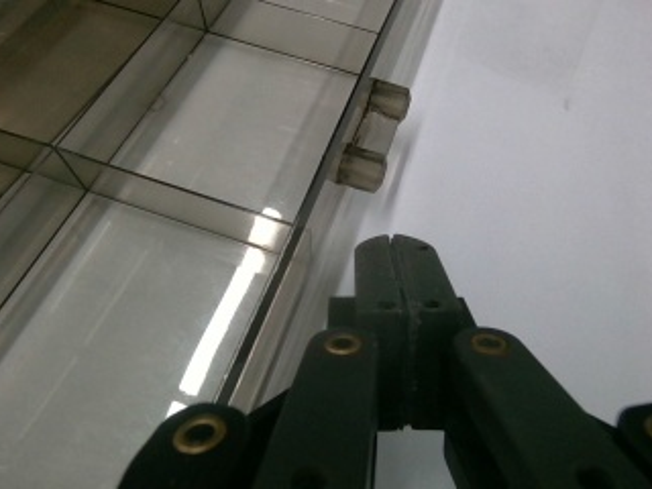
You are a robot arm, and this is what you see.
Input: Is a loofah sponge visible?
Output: no
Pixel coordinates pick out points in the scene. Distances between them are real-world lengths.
Input: I want to know how far the point at x=628, y=320 is from the point at x=56, y=186. Reply in plain English.
Output: It's about 6.4 inches.
